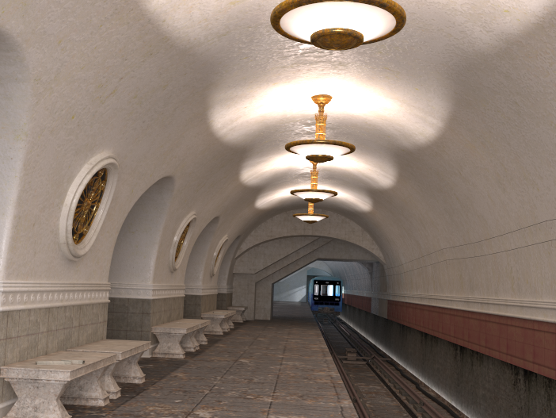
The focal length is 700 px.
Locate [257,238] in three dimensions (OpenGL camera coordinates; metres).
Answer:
(-0.73, -1.02, -24.41)

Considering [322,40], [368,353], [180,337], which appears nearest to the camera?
[322,40]

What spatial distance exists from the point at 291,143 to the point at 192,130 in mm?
1398

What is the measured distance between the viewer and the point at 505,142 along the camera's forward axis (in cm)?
842

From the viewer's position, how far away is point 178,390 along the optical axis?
8.22 metres

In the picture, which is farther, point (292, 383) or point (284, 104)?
point (284, 104)

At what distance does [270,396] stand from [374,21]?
15.4ft

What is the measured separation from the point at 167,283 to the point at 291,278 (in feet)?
161

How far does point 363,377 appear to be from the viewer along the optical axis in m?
19.5

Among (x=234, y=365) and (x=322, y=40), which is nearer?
(x=322, y=40)

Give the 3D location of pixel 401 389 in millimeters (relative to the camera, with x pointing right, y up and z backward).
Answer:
(2787, -4092, -15920)

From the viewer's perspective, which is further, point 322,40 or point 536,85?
point 536,85

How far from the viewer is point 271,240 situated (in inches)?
989

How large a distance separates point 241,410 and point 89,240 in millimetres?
2541

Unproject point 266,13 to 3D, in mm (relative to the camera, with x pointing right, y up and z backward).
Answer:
(-114, 1906, -6921)

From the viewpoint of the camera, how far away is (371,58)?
327 inches

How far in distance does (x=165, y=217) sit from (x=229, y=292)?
1312 centimetres

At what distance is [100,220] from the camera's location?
8.03m

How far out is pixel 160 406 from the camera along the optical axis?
280 inches

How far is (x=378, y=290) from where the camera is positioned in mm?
28063

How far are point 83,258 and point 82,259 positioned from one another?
3cm

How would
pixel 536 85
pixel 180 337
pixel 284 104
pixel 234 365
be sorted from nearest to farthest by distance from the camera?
pixel 536 85 → pixel 284 104 → pixel 234 365 → pixel 180 337

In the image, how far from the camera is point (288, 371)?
1057 centimetres
